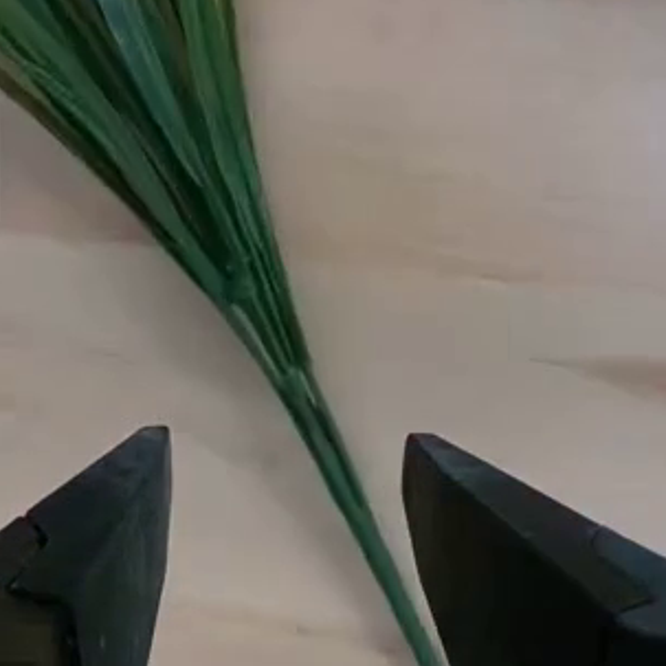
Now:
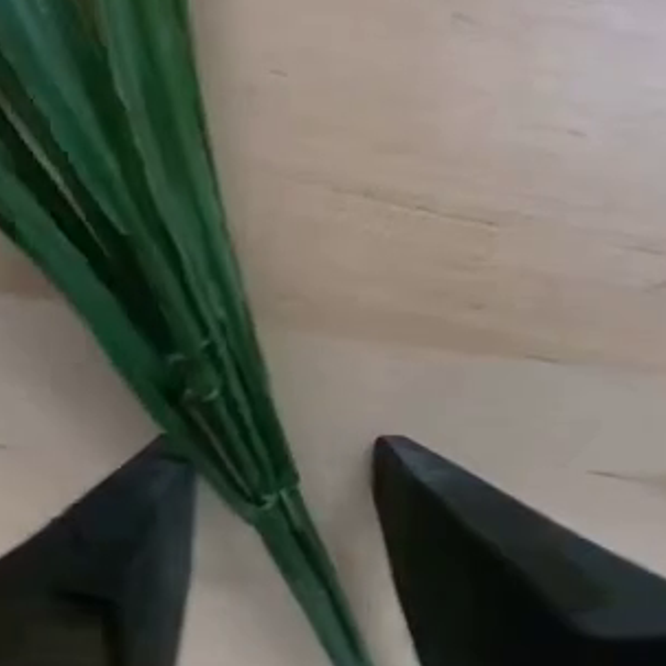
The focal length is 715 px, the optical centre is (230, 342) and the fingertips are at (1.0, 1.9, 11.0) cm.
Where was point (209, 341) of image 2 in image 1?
[250, 258]
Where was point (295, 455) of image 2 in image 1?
[310, 344]
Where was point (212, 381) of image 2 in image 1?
[249, 284]
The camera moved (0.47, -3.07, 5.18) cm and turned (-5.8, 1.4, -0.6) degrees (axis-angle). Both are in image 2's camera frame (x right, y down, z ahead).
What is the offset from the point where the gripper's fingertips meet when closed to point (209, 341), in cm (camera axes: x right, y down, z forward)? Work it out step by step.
In image 1: (250, 258)
Lens distortion: small
Without the rotation = (250, 258) rotated by (5.8, -1.4, 0.6) degrees = (234, 184)
Parallax in y = 184 − 341 = -157 px
Pixels from centre = 184 − 342 = -158 px
Depth = (focal length × move down − pixels from centre × move ahead) ÷ parallax = (715 × (-3.07) − (-158) × 5.18) ÷ (-157) = (-2195.05 − (-818.44)) ÷ (-157) = -1376.61 ÷ (-157) = 8.8 cm
Right of the camera = (x − centre x) × depth ÷ focal length = (209 − 230) × 8.8 ÷ 715 = -0.3 cm
Down from the camera = (y − centre y) × depth ÷ focal length = (341 − 342) × 8.8 ÷ 715 = 0.0 cm
Offset = (right, down, depth) − fingertips = (-0.3, 0.0, 8.8) − (1.0, 1.9, 11.0) = (-1.3, -1.9, -2.2) cm
Between the fingers? no
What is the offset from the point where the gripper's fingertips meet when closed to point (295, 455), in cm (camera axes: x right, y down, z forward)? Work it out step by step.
In image 1: (310, 344)
Lens distortion: small
Without the rotation = (310, 344) rotated by (5.8, -1.4, 0.6) degrees = (293, 272)
Parallax in y = 272 − 455 = -183 px
Pixels from centre = 272 − 342 = -70 px
Depth = (focal length × move down − pixels from centre × move ahead) ÷ parallax = (715 × (-3.07) − (-70) × 5.18) ÷ (-183) = (-2195.05 − (-362.6)) ÷ (-183) = -1832.45 ÷ (-183) = 10.0 cm
Right of the camera = (x − centre x) × depth ÷ focal length = (295 − 230) × 10.0 ÷ 715 = 0.9 cm
Down from the camera = (y − centre y) × depth ÷ focal length = (455 − 342) × 10.0 ÷ 715 = 1.6 cm
Offset = (right, down, depth) − fingertips = (0.9, 1.6, 10.0) − (1.0, 1.9, 11.0) = (-0.1, -0.3, -1.0) cm
Between the fingers? yes
